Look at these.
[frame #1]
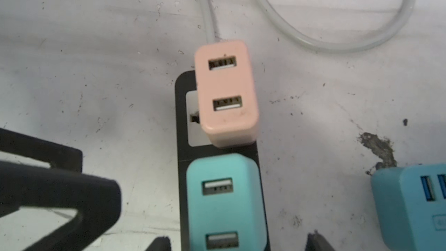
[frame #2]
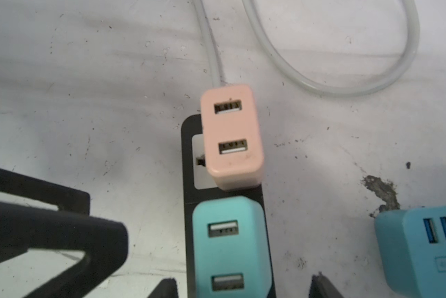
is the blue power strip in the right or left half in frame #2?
right

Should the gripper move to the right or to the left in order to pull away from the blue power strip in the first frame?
left

